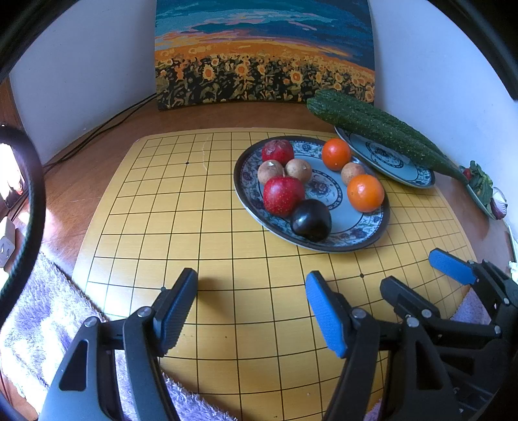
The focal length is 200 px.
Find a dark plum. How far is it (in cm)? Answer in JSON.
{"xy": [310, 220], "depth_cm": 11.9}
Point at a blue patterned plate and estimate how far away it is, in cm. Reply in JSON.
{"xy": [369, 236], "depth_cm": 13.4}
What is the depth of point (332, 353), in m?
0.10
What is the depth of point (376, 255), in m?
0.14
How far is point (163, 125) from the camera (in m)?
0.27
